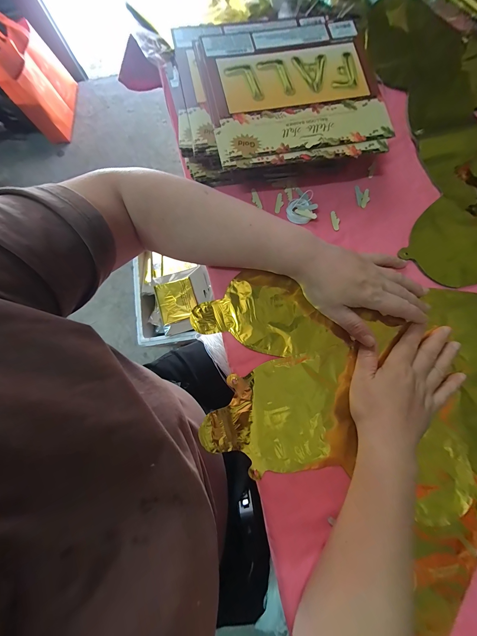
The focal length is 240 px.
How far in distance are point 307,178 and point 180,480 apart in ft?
1.191

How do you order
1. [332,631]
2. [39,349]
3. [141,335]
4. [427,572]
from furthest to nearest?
[141,335] → [427,572] → [332,631] → [39,349]

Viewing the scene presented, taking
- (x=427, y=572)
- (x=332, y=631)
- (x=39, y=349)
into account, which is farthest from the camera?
(x=427, y=572)

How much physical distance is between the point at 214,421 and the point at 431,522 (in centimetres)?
24.1

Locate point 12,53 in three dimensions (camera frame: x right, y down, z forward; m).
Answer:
(-0.981, -1.143, 1.068)

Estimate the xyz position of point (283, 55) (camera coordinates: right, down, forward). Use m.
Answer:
(0.053, -0.306, 0.281)

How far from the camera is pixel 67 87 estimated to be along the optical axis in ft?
4.184

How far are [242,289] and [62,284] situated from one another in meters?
0.169

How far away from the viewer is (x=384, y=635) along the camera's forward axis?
162 mm

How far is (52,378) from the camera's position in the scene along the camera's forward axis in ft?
0.482

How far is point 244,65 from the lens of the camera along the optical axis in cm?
27.6

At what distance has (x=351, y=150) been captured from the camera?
0.272 m

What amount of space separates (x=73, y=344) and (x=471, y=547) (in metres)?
0.409

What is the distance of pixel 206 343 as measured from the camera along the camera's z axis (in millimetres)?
479

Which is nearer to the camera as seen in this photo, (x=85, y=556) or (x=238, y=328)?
(x=85, y=556)

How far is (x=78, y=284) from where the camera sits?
203 mm

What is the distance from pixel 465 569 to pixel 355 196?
419mm

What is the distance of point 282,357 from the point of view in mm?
269

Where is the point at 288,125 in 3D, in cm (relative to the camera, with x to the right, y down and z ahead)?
(5.7, -21.3, 26.8)

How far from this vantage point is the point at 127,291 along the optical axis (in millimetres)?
1100

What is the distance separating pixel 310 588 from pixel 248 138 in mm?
441

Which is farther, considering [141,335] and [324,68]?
[141,335]

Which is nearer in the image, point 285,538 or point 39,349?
point 39,349
